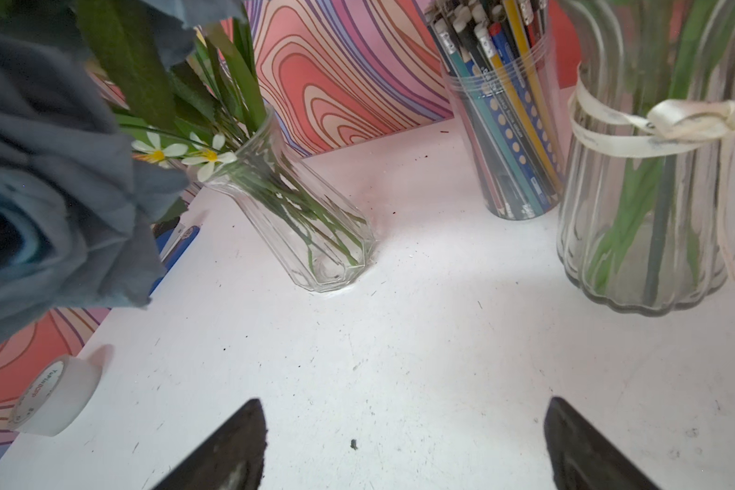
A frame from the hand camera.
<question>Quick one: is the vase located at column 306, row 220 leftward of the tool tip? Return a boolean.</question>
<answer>true</answer>
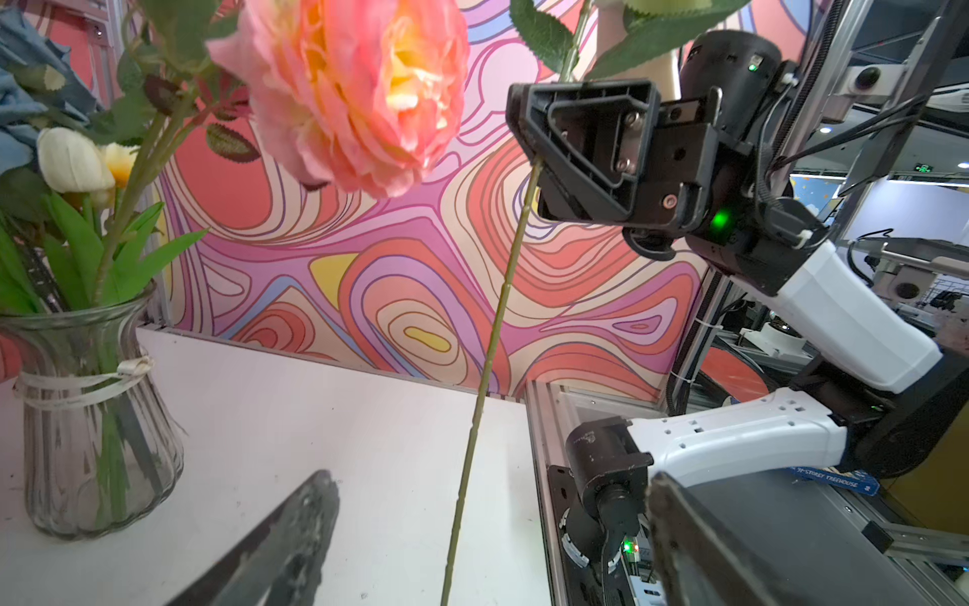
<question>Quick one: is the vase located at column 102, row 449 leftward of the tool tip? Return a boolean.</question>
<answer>true</answer>
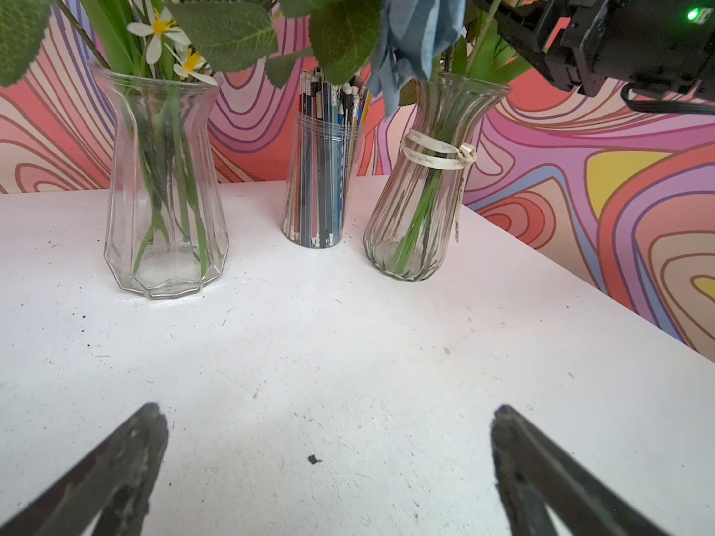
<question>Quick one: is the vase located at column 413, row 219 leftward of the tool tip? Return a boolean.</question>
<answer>false</answer>
